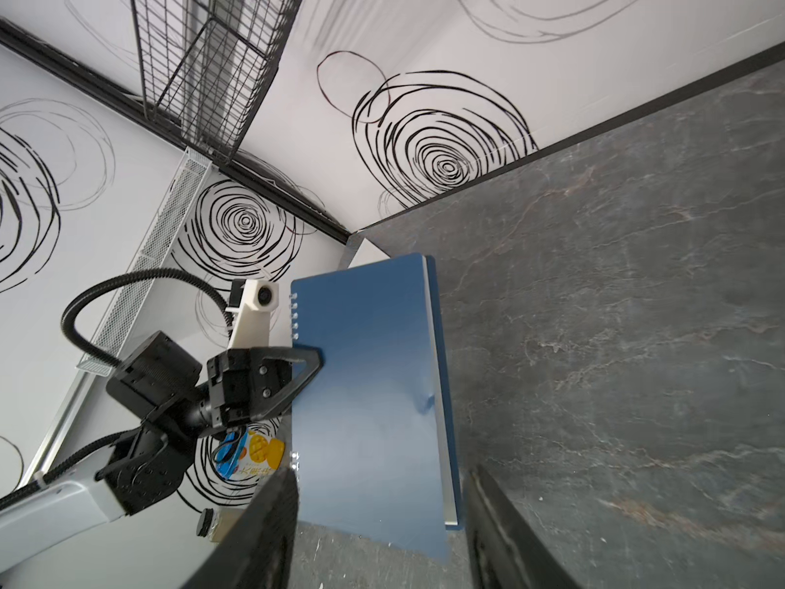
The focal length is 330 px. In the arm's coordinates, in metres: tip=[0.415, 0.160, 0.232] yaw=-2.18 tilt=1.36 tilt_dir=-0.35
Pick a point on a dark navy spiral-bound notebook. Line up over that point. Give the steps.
Dark navy spiral-bound notebook: pixel (374, 461)
Going straight down, the gripper lands at: (663, 567)
Error right in the image ≈ -0.140 m
Error up in the image ≈ 0.067 m
Image right, in the arm's axes = (cos(yaw), sin(yaw)) = (cos(-2.18), sin(-2.18)) = (-0.572, -0.820)
Image up, in the arm's axes = (-sin(yaw), cos(yaw)) = (0.820, -0.572)
Move = error right * image right + error up * image up = -0.140 * (-0.572, -0.820) + 0.067 * (0.820, -0.572) = (0.135, 0.076) m
New position = tip + move = (0.415, 0.160) + (0.135, 0.076) = (0.550, 0.236) m
Distance to move = sqrt(0.135^2 + 0.076^2) = 0.155 m
Lined up before the move (within 0.02 m)? 0.155 >= 0.02, so no
